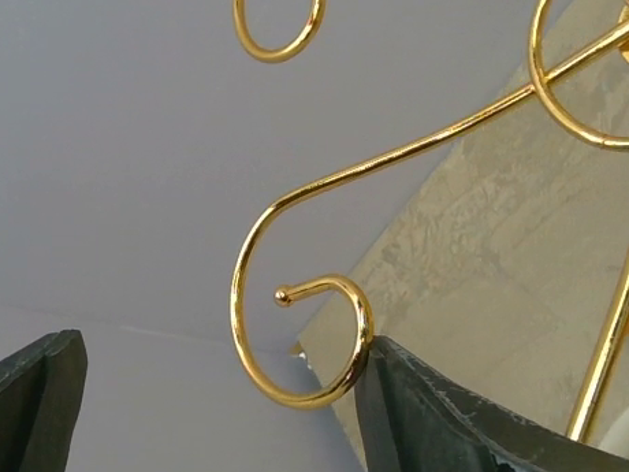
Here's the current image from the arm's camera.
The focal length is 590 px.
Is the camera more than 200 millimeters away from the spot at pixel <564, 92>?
Yep.

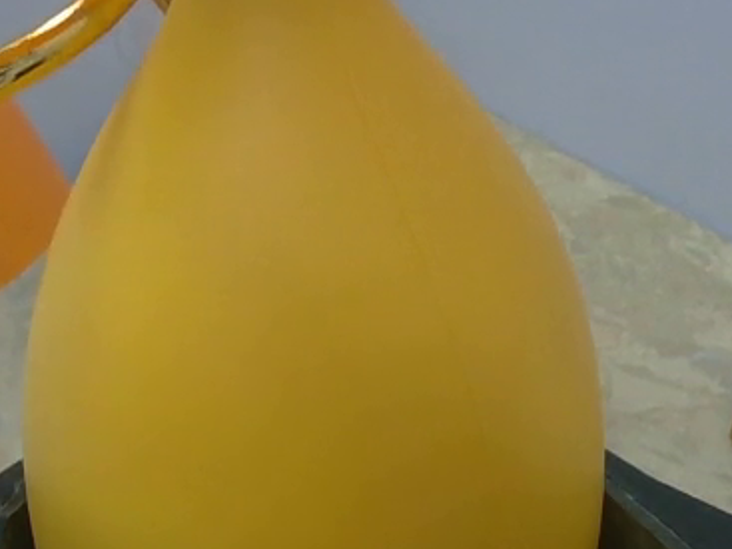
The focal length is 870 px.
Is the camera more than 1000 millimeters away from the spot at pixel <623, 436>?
Nope.

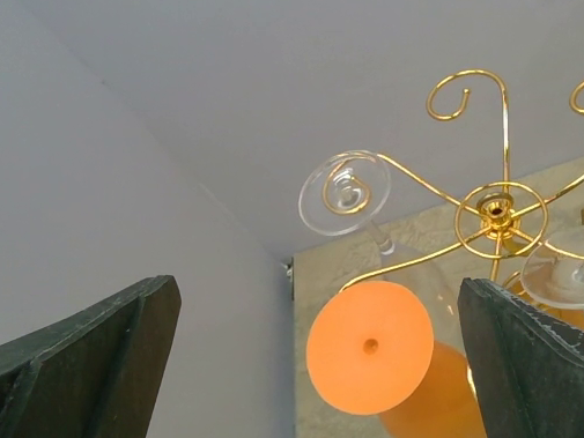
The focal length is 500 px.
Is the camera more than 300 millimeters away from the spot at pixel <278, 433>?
Yep.

